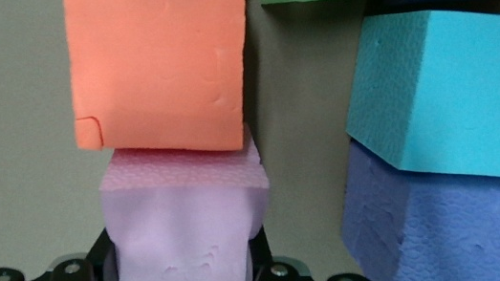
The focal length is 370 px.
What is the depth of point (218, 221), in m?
0.131
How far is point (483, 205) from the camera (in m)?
0.140
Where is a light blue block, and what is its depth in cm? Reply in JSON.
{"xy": [431, 99], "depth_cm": 13.3}
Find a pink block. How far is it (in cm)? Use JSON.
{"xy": [183, 210], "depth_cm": 12.9}
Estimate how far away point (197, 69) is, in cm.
13.0
